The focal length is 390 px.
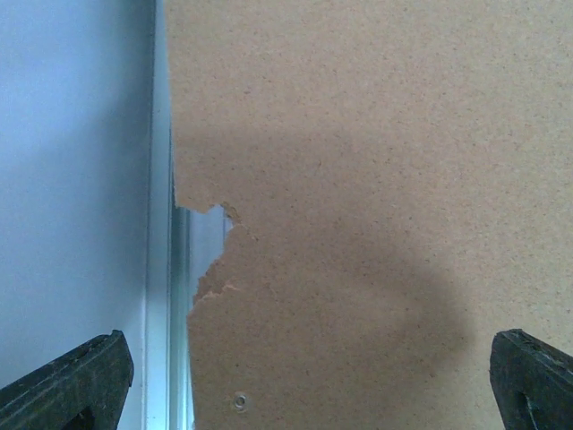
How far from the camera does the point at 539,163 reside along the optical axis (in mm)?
110

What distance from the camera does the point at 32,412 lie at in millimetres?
66

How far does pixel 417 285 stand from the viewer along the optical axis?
0.359 ft

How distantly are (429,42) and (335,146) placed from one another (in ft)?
0.142

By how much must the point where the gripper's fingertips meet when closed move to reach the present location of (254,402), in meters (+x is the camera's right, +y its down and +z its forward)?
(-0.014, 0.019, 0.015)

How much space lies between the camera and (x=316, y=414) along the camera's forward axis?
4.27 inches

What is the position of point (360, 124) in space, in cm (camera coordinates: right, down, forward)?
(2.2, -2.7, 11.5)

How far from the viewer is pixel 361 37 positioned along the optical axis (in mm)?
118

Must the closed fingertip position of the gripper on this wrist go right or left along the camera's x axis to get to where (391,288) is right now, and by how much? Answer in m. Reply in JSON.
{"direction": "right", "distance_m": 0.025}

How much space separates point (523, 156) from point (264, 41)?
85 millimetres

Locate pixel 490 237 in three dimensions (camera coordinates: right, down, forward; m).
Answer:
(0.059, 0.007, 0.109)

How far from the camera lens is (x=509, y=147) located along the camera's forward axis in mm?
111

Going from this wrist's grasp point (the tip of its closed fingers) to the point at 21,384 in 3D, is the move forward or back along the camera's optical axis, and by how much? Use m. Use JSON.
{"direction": "back", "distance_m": 0.026}

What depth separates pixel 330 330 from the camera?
0.362 ft

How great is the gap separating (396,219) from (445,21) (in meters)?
0.063

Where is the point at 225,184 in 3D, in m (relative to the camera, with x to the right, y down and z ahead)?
(-0.018, -0.009, 0.116)

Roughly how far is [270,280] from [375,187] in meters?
0.041

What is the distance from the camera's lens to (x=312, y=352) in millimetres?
110

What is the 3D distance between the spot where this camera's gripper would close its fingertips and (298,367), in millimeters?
18

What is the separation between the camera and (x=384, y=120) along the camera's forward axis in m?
0.115

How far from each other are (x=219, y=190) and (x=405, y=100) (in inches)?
2.43

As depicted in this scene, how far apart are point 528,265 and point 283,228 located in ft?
0.234
